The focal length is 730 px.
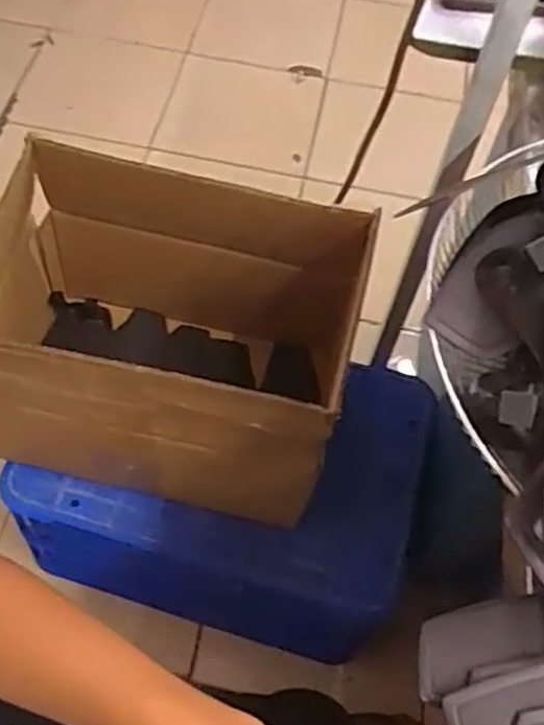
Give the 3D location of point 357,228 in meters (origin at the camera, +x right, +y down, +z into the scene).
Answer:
(0.105, -0.165, 0.916)

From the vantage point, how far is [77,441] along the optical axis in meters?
0.92

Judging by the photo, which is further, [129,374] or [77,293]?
[77,293]

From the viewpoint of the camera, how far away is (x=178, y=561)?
1035mm

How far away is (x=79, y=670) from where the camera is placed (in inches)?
15.14

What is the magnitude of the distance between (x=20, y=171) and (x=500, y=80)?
60.4 centimetres

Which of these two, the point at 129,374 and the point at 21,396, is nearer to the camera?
the point at 129,374

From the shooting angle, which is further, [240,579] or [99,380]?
[240,579]

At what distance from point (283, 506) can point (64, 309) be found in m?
0.48

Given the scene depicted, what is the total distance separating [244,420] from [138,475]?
275 millimetres

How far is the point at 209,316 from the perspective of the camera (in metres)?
1.15

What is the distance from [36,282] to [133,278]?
14.7 cm

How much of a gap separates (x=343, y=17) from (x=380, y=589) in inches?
67.54

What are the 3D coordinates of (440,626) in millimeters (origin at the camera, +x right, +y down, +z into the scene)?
(110, 173, 482)

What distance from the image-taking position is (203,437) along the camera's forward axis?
83.2 centimetres

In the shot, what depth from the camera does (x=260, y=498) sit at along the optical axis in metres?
0.96

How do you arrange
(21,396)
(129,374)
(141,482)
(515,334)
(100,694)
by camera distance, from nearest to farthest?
(100,694)
(515,334)
(129,374)
(21,396)
(141,482)

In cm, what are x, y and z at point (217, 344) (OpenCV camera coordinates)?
(-8.8, -2.9, 117.8)

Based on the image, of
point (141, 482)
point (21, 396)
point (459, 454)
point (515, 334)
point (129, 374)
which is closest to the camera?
point (515, 334)

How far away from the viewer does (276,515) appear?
1.00 meters

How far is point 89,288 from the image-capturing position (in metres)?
1.15

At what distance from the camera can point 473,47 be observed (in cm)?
78.1

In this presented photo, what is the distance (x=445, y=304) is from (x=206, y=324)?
26.71 inches
